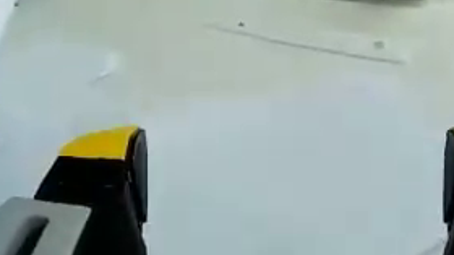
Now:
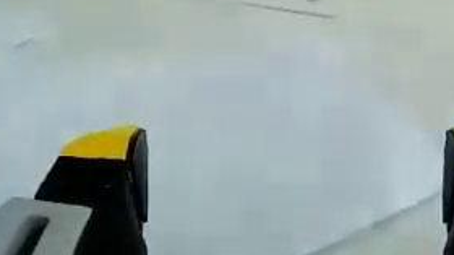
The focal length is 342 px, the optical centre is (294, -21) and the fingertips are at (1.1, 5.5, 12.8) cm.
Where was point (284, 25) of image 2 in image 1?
[332, 66]
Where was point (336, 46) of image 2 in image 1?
[380, 88]
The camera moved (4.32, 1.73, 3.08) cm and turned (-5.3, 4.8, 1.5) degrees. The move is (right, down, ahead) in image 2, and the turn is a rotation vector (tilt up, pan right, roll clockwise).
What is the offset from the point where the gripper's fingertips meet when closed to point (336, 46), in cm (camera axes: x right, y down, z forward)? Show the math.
In image 1: (380, 88)
Lens distortion: too large to triangulate
Depth by eye ≈ 29.2 cm
Right of the camera = (x - centre x) * depth / focal length = (336 - 294) * 29.2 / 342 = 3.6 cm
Down from the camera = (y - centre y) * depth / focal length = (46 - (-21)) * 29.2 / 342 = 5.7 cm
From the fingertips = (right, down, depth) - fingertips = (3.6, 5.7, 29.2) - (1.1, 5.5, 12.8) = (2.5, 0.2, 16.4) cm
Between the fingers? no
